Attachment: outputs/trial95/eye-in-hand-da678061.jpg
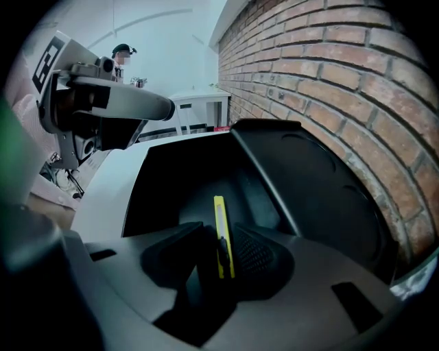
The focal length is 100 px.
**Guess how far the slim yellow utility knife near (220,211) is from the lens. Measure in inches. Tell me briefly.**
The depth is 4.6 in.

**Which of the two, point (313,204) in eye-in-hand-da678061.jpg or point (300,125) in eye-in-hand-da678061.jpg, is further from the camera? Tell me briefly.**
Looks like point (300,125) in eye-in-hand-da678061.jpg.

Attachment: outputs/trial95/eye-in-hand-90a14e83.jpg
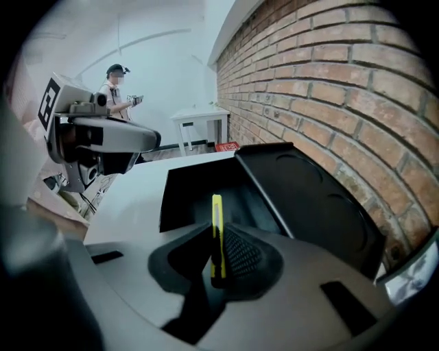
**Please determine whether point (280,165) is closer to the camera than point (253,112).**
Yes

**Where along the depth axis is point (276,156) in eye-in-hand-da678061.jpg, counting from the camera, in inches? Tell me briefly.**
Maybe 3.9 in.

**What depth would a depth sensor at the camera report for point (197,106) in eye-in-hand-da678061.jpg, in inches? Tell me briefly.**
Point (197,106) in eye-in-hand-da678061.jpg sits about 61.3 in away.

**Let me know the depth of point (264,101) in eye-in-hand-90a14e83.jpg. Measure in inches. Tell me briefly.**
Maybe 16.6 in.

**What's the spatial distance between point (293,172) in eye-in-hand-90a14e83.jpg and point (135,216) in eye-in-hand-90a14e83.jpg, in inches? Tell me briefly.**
Around 11.8 in, point to point.

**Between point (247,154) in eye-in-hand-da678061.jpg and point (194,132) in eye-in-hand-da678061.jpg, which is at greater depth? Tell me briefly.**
Point (194,132) in eye-in-hand-da678061.jpg is further.

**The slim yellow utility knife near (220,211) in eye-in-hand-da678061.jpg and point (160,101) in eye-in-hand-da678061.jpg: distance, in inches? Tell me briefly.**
Estimated: 5.0 in.

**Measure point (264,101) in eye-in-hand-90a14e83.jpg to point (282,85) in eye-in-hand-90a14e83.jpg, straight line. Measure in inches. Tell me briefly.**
I'd say 5.3 in.

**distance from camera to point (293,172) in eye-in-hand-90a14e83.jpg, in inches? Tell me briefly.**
The depth is 5.4 in.

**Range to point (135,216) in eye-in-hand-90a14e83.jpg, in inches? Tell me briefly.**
The depth is 6.5 in.

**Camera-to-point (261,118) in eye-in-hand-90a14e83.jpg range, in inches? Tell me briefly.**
Close to 19.3 in.

